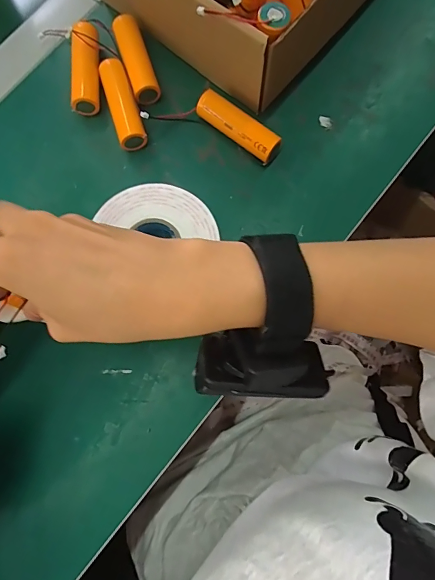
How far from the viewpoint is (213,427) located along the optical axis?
17.67 inches

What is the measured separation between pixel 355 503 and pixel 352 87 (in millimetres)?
312

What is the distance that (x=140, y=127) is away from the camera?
1.009ft

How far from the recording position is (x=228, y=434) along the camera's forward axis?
43.3 cm

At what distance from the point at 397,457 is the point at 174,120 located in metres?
0.298

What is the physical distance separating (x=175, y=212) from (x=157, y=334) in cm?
13.9

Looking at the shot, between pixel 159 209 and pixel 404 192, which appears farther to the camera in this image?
pixel 404 192

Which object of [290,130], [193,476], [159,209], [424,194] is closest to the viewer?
[159,209]

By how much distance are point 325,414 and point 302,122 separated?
28.4cm

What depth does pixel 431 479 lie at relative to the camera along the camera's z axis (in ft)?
0.662

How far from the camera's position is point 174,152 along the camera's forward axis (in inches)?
12.51

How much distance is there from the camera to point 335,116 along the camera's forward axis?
1.053 ft

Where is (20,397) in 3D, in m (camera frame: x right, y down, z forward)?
(-0.142, 0.077, 0.280)

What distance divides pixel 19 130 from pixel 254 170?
0.200m

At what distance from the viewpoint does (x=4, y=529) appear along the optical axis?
26.8 cm

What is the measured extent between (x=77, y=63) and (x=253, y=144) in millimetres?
161

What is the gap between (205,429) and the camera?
17.60 inches

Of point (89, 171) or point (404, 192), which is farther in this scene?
point (404, 192)

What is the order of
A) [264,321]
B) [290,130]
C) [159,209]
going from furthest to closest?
[290,130]
[159,209]
[264,321]

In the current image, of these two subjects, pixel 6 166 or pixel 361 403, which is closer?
pixel 6 166

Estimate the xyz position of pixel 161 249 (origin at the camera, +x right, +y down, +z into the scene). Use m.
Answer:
(-0.025, -0.018, 0.177)

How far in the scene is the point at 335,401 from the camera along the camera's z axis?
420mm

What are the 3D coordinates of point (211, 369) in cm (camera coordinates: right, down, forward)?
(-0.3, 4.2, 20.3)
